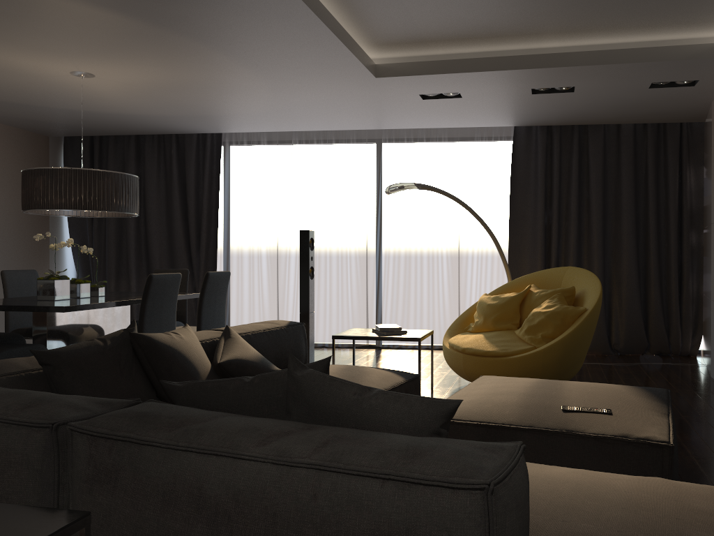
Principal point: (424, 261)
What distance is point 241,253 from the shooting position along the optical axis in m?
7.41

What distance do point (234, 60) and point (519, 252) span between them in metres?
3.63

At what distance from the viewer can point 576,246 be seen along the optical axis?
670 cm

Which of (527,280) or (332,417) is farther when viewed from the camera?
(527,280)

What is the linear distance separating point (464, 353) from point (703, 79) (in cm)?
290

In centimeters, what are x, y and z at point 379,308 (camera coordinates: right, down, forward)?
(-53, 55, 728)

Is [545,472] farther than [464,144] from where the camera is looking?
No

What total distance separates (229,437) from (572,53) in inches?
160

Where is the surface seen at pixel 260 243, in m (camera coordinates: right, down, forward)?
(-1.97, -0.22, 7.39)

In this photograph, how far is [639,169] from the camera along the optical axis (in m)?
6.70

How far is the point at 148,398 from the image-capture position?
248 centimetres

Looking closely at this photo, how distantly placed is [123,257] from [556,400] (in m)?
6.34

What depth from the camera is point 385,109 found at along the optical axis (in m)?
5.90

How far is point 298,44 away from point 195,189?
379 centimetres

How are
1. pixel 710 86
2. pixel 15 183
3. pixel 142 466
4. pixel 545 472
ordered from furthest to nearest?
1. pixel 15 183
2. pixel 710 86
3. pixel 545 472
4. pixel 142 466

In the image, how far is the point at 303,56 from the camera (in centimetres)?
434

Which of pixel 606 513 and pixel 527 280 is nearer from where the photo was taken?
pixel 606 513

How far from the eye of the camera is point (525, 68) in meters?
4.63

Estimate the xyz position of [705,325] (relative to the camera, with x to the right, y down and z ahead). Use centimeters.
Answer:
(284, 64, 620)

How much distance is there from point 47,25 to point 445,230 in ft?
14.6

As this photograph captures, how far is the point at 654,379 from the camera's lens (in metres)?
5.47

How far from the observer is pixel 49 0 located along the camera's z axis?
3.41 meters

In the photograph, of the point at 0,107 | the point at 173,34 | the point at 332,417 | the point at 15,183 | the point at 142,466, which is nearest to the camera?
the point at 142,466
